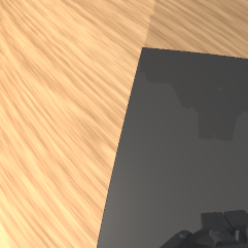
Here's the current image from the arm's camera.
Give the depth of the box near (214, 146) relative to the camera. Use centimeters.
19.0 centimeters

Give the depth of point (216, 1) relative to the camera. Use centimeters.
28.2 centimeters

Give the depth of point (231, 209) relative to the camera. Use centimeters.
17.3 centimeters

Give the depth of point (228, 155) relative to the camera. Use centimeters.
18.5 centimeters

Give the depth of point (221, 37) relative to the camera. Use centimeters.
26.5 centimeters

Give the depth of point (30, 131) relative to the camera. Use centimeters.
28.4 centimeters

